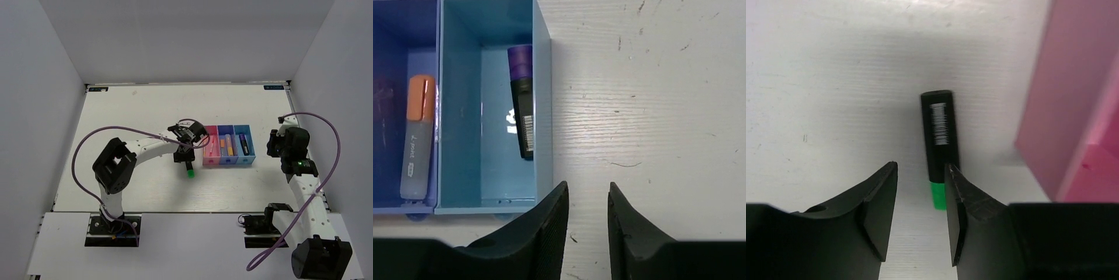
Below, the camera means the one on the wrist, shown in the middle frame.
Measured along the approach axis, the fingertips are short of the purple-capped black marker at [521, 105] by 5.0 in.
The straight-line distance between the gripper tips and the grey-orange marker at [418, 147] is 8.2 in.
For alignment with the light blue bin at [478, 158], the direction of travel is left.
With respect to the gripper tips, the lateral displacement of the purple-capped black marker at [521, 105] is 2.6 in to the left.
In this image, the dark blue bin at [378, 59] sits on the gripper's left.
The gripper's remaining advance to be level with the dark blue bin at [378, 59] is 5.7 in.
